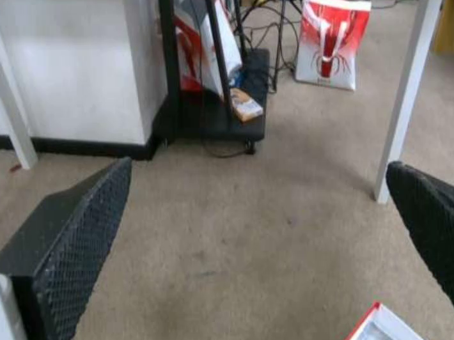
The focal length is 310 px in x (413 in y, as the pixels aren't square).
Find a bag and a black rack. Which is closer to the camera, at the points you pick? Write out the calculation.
Bag: at (333, 24), depth ≈ 140.4 cm
Black rack: at (188, 114), depth ≈ 119.9 cm
Compare the depths: 119.9 < 140.4
Closer: black rack
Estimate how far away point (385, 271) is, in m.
0.784
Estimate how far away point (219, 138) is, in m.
1.129
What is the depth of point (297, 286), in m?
0.762
